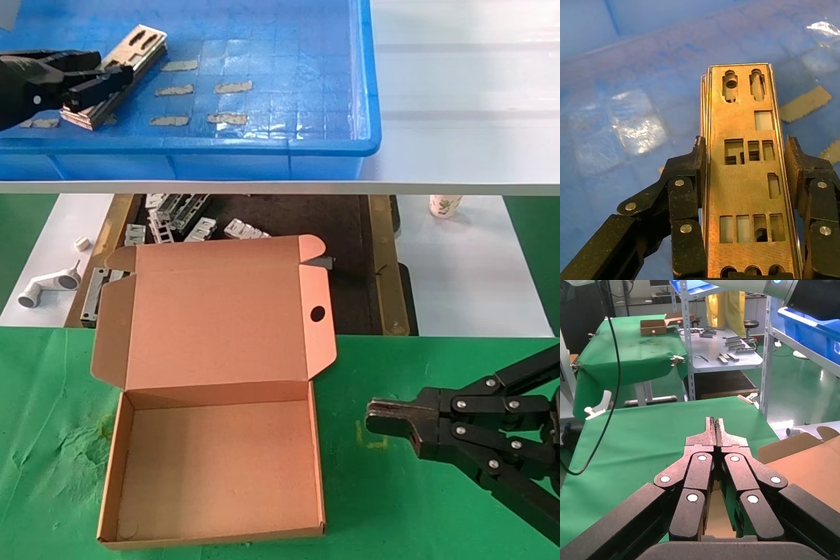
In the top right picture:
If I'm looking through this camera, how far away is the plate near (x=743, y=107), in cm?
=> about 17.9 cm
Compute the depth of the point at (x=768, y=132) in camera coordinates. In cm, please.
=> about 16.6 cm
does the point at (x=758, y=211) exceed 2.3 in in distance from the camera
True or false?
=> true
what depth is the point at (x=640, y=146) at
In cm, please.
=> about 21.3 cm
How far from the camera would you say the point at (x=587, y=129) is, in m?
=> about 0.229 m
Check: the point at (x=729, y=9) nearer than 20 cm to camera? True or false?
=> false
